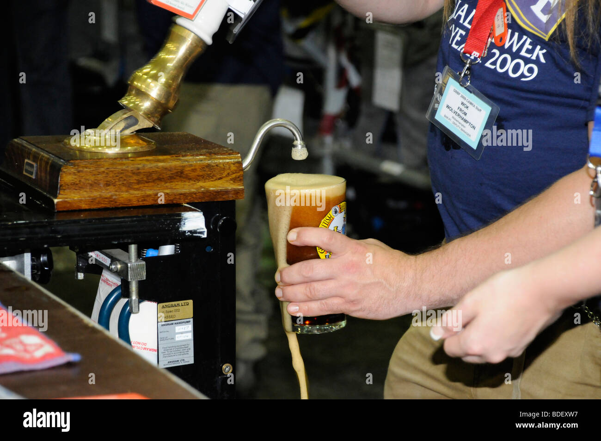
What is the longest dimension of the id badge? About 3.5 inches.
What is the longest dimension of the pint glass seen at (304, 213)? About 6.0 inches.
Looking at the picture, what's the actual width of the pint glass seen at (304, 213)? About 2.8 inches.
